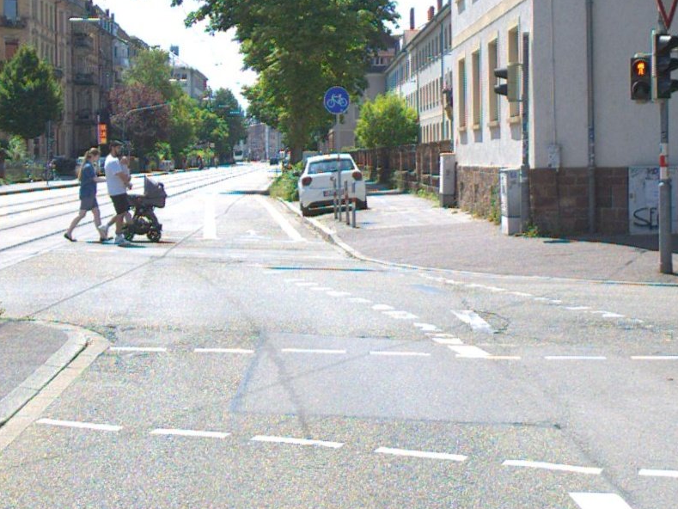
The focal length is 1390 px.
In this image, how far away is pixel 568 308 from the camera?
14.3m

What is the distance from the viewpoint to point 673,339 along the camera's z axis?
39.9ft

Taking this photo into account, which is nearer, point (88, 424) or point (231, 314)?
point (88, 424)

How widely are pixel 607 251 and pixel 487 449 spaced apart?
13578 millimetres

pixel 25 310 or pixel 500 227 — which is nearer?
pixel 25 310

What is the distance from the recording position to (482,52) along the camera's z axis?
29.4 metres

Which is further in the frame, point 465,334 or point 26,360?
point 465,334

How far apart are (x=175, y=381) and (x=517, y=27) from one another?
16.5m

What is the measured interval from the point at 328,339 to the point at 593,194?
12.1 meters

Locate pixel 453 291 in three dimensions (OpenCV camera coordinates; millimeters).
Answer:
(1297, 401, 15885)

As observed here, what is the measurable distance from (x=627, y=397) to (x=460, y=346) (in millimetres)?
2477

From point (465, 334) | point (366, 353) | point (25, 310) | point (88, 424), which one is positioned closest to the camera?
point (88, 424)

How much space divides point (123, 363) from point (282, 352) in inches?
51.2

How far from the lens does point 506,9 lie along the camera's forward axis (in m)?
26.1

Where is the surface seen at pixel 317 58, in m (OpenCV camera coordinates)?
(-0.78, -6.84, 50.41)

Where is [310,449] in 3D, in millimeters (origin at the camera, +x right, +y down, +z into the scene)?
(-152, 983, 7454)

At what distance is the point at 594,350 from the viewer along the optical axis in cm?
1147

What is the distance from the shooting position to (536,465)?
23.8 feet

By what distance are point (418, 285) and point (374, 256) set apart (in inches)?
223

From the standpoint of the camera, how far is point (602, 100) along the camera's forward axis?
23.0 meters

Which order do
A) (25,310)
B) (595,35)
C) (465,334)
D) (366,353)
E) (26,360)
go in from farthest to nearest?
1. (595,35)
2. (25,310)
3. (465,334)
4. (366,353)
5. (26,360)

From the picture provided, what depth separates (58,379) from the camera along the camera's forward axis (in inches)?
382

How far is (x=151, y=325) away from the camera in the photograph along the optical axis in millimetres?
12413
